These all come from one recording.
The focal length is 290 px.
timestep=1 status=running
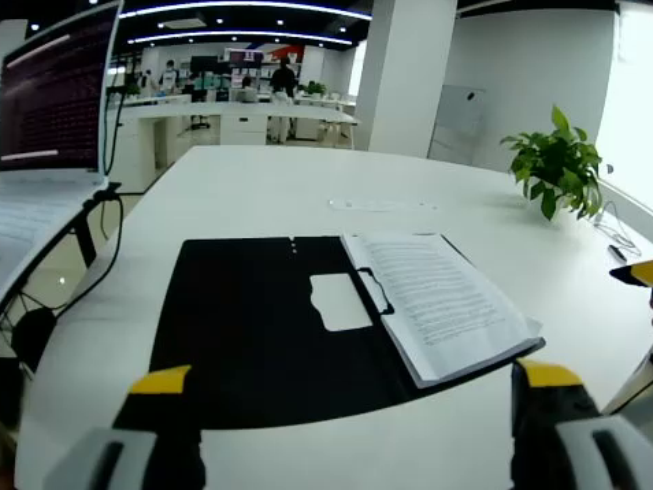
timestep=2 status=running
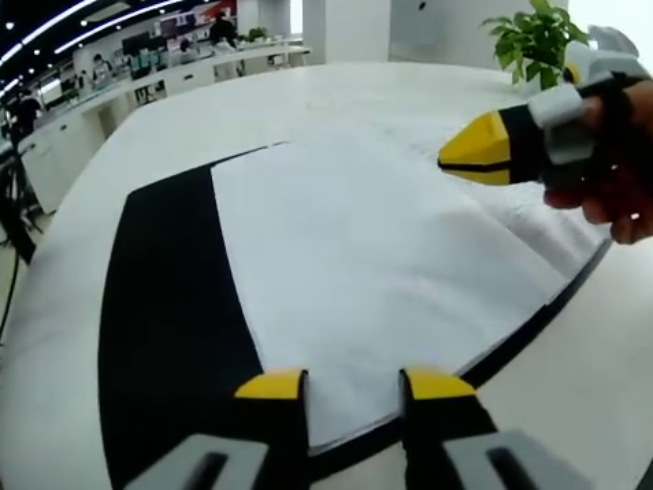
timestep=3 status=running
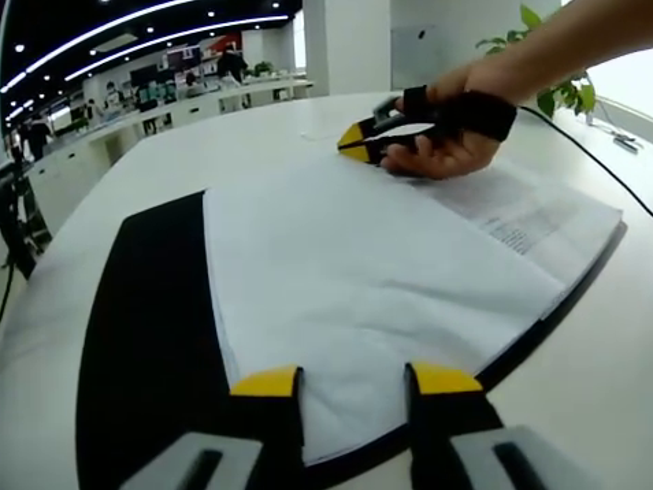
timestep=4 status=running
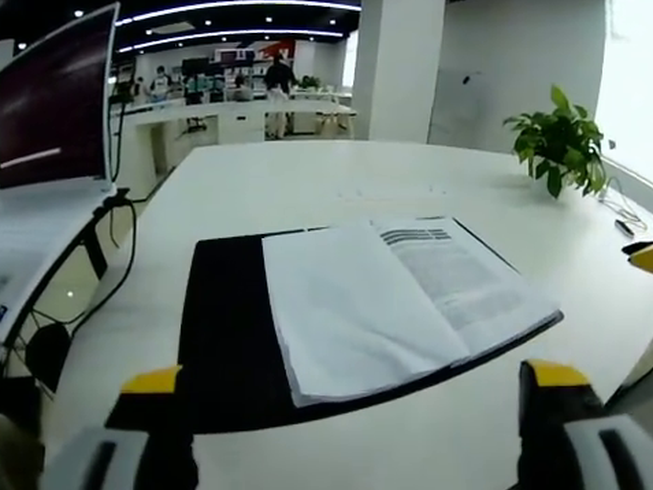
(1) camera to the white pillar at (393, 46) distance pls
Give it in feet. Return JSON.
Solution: {"value_ft": 7.7}
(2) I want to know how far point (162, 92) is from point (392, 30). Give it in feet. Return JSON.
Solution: {"value_ft": 14.8}
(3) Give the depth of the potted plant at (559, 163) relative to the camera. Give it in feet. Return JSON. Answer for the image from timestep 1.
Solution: {"value_ft": 2.2}
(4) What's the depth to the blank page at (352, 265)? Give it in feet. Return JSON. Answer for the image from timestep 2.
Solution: {"value_ft": 0.6}
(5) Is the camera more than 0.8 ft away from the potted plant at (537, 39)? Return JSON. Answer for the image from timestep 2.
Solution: {"value": true}
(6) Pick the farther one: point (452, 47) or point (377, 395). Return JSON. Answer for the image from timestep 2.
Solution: {"value": "point (452, 47)"}
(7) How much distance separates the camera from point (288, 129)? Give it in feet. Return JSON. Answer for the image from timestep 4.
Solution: {"value_ft": 15.4}
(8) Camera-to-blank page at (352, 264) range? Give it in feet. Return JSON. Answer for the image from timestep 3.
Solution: {"value_ft": 0.6}
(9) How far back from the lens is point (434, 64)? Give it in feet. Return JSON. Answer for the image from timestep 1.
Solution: {"value_ft": 8.2}
